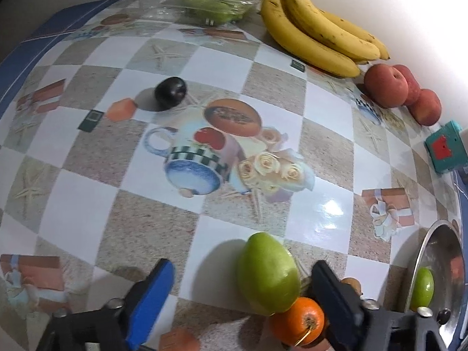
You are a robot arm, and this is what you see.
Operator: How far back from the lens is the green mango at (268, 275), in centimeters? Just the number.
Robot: 11.7
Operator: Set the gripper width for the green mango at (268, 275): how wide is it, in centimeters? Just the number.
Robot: 4.0
